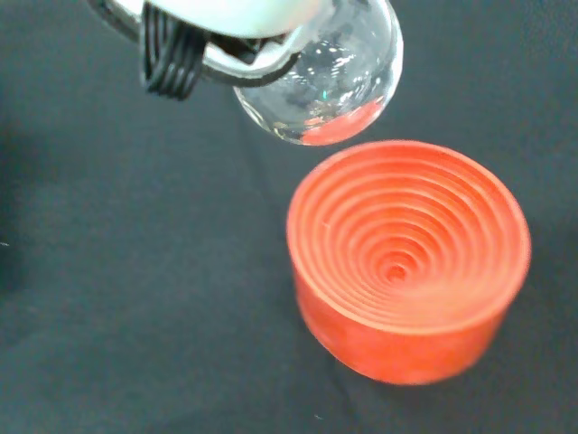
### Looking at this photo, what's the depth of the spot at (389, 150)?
25.1 cm

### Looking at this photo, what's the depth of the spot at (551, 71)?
36.1 cm

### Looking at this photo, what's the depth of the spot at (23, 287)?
28.2 cm

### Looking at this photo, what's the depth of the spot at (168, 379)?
24.9 cm

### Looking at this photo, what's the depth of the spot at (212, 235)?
29.6 cm

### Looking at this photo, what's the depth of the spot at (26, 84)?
37.6 cm

